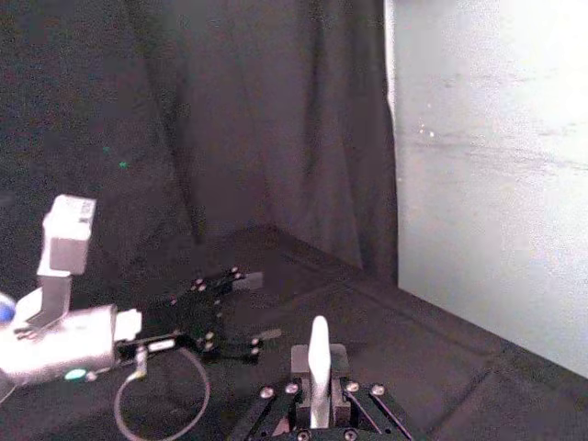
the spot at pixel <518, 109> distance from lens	628mm
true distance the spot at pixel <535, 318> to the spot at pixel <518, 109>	409mm
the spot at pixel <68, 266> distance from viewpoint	253mm
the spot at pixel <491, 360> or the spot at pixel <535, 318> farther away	the spot at pixel <535, 318>
